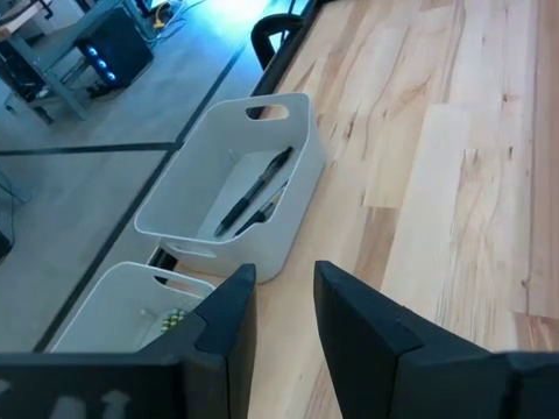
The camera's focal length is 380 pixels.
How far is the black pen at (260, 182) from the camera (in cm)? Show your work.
Actual size: about 14.2 cm
Edge pixels: (215, 235), (291, 147)
Size in the image = sqrt((291 - 215)^2 + (235 - 147)^2) = 116 px
Depth = focal length * actual size / size in the image = 380 * 14.2 / 116 = 46.5 cm
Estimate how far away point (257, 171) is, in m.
0.47
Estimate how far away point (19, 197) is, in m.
2.75
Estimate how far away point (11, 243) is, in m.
2.42
